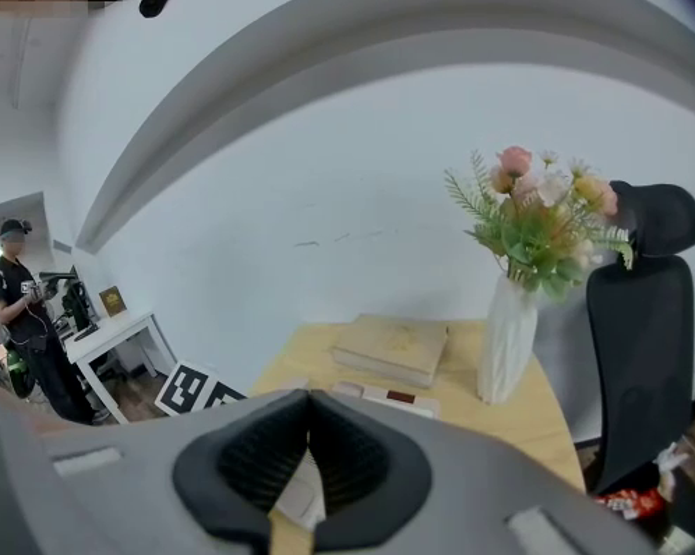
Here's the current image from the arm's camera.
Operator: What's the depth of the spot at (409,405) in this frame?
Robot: 10.2 in.
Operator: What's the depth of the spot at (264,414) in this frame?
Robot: 2.7 in.
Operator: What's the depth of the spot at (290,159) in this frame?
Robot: 19.5 in.
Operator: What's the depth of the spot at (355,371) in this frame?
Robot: 17.0 in.
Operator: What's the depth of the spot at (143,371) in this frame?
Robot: 62.4 in.
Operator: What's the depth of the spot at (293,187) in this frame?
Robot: 20.5 in.
